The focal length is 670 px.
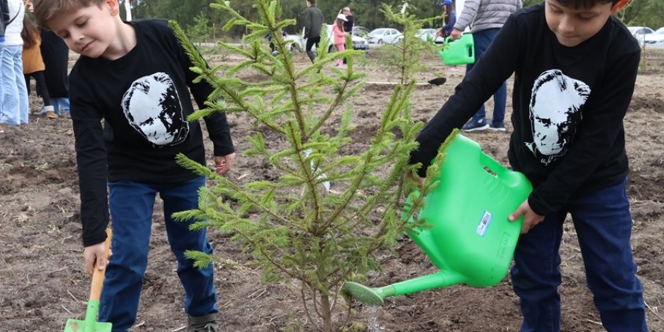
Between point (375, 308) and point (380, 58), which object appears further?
point (380, 58)

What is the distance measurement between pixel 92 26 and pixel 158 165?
1.74 feet

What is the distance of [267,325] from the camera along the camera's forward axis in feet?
9.73

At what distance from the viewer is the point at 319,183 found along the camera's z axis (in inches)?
72.4

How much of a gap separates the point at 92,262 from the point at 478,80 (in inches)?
55.0

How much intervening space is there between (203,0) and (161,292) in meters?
50.6

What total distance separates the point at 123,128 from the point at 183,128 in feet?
0.68

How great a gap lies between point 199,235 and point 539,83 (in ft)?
4.48

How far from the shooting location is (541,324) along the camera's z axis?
88.5 inches

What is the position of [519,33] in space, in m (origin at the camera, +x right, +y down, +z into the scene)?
(0.57, -0.40, 2.03)

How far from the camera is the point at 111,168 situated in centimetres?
244

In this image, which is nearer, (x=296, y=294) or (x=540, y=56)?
(x=540, y=56)

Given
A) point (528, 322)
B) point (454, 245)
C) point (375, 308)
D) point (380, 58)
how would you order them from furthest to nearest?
point (380, 58) → point (375, 308) → point (528, 322) → point (454, 245)

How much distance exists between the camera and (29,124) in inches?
307

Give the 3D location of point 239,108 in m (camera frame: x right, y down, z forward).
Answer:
(-0.24, -0.15, 1.78)

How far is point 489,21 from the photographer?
6.48 metres

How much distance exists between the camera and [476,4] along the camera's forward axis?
6455 mm

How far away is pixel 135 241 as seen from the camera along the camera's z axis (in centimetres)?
238

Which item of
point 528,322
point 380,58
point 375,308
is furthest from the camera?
point 380,58

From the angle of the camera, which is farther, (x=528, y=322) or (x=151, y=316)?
(x=151, y=316)

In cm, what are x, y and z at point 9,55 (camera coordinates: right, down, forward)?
(-347, -119, 731)

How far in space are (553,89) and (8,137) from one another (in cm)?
630

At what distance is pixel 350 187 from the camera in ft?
6.05
